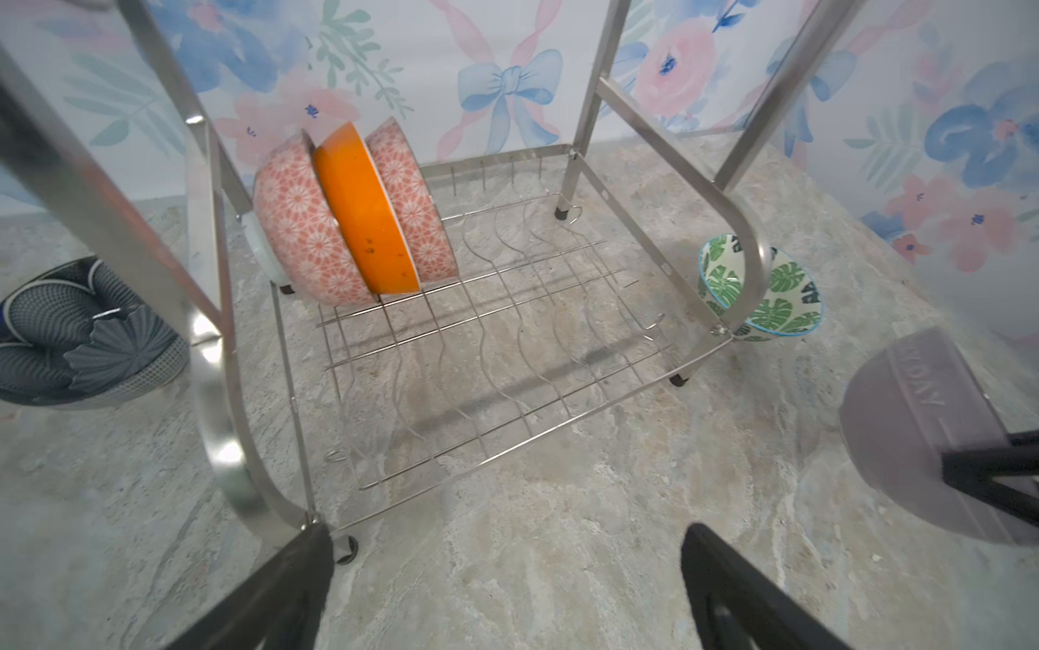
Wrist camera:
how wide the orange bowl at 352,183 is?
3.4 cm
the depth at the orange bowl at 352,183?
22.0 cm
